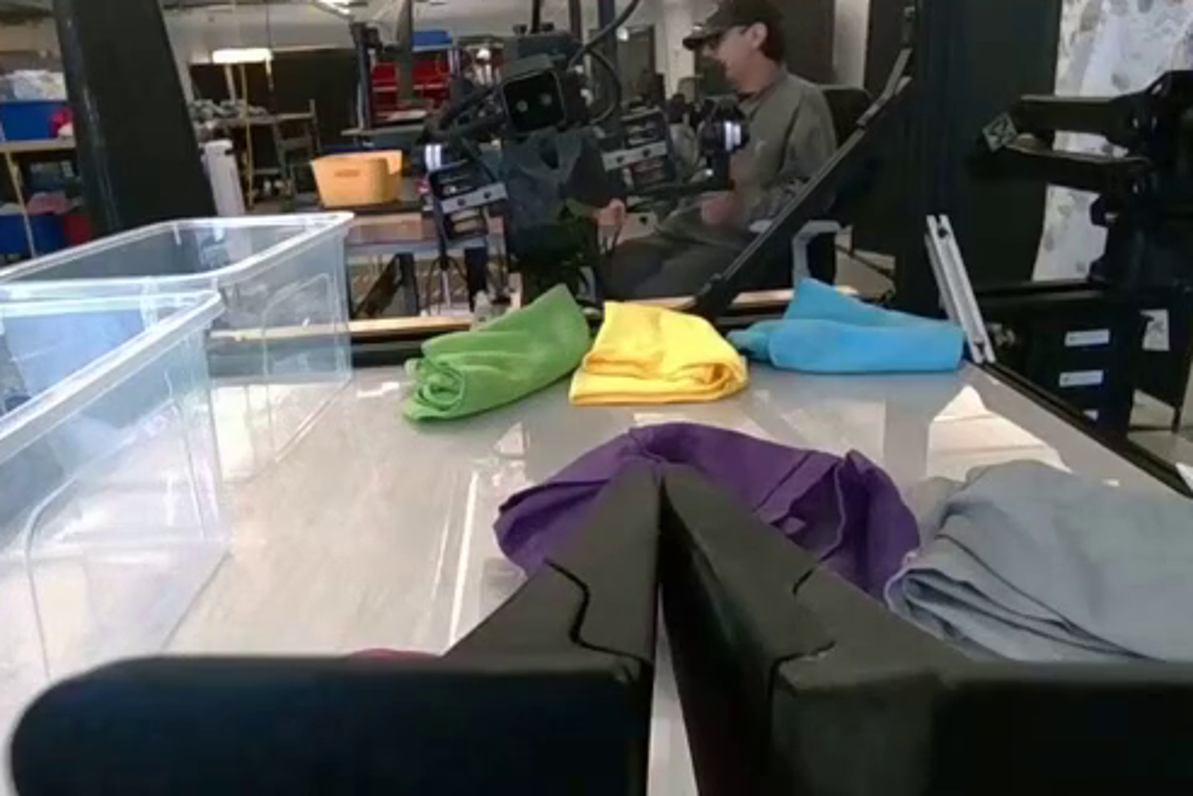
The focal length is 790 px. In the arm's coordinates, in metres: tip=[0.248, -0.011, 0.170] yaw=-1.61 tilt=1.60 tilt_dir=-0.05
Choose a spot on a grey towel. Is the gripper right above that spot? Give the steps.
Grey towel: at (1065, 569)
Going straight down, the gripper lands: below the image
Gap right in the image ≈ 0.190 m
Gap up in the image ≈ 0.204 m
Image right, in the arm's axes = (cos(yaw), sin(yaw)) = (cos(-1.61), sin(-1.61)) = (-0.039, -0.999)
Image up, in the arm's axes = (-sin(yaw), cos(yaw)) = (0.999, -0.039)
Move = gap right × image right + gap up × image up = 0.190 × (-0.039, -0.999) + 0.204 × (0.999, -0.039) = (0.196, -0.198) m
Goal = tip + move = (0.248, -0.011) + (0.196, -0.198) = (0.444, -0.209) m
Distance to move = √(0.196² + (-0.198)²) = 0.279 m
Lined up (within 0.02 m)? 0.279 ≥ 0.02, so no
